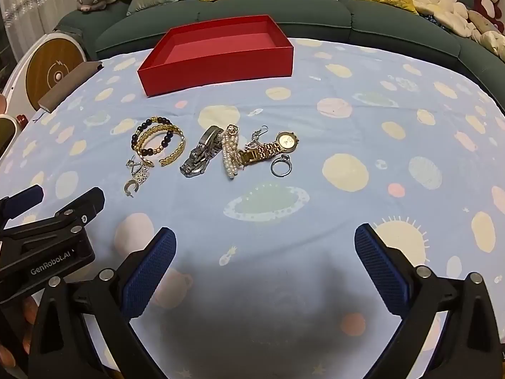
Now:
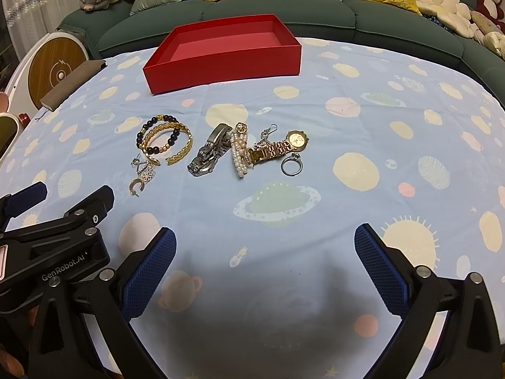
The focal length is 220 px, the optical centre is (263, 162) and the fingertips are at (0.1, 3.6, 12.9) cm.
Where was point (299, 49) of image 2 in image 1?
[291, 50]
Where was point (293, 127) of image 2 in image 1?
[284, 128]
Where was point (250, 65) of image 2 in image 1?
[243, 66]
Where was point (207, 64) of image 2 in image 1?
[201, 66]
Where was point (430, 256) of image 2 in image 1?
[420, 257]
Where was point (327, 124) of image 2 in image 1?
[317, 125]
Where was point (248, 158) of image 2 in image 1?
[238, 160]
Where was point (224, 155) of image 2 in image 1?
[216, 157]
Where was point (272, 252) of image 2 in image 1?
[261, 251]
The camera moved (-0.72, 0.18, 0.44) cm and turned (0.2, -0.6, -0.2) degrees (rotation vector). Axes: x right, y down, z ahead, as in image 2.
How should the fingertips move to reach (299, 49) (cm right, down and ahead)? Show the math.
Match in image 1: (291, 50)
Lens distortion: too large to triangulate
Depth by eye ~ 28.4 cm
Right of the camera ~ 5.2 cm
Down from the camera ~ -16.3 cm
Offset = (right, down, depth) - fingertips = (5.2, -16.3, 28.4) - (0.1, 3.6, 12.9) = (5.1, -19.9, 15.5) cm
Would the fingertips close on that exact spot? no
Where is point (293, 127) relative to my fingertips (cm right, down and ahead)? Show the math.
Match in image 1: (284, 128)
Lens distortion: small
Without the rotation = (284, 128) rotated by (-0.2, 0.6, 0.2) degrees = (286, 129)
Parallax in x = 286 - 293 = -7 px, too small to triangulate
Depth by eye ~ 24.4 cm
Right of the camera = (x - centre x) * depth / focal length = (293 - 263) * 24.4 / 220 = 3.3 cm
Down from the camera = (y - centre y) * depth / focal length = (127 - 162) * 24.4 / 220 = -3.9 cm
Offset = (right, down, depth) - fingertips = (3.3, -3.9, 24.4) - (0.1, 3.6, 12.9) = (3.2, -7.5, 11.5) cm
Would the fingertips close on that exact spot? no
